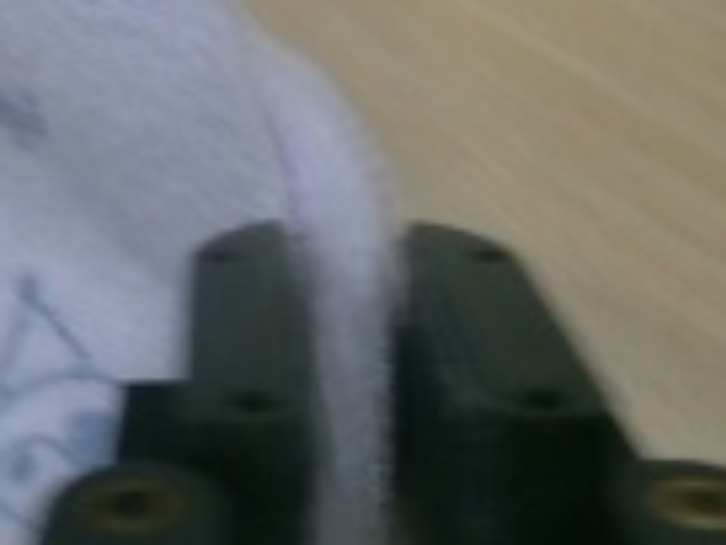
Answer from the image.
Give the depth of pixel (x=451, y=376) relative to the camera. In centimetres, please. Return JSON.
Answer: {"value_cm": 8.1}
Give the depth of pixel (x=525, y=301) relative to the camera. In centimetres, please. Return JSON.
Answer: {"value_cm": 9.1}
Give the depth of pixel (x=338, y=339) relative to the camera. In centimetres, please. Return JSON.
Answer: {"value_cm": 9.9}
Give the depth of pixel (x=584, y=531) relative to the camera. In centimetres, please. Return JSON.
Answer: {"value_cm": 7.7}
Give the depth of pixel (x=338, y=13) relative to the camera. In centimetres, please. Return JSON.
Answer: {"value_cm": 14.1}
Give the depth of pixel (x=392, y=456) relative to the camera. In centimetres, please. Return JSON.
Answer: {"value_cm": 9.4}
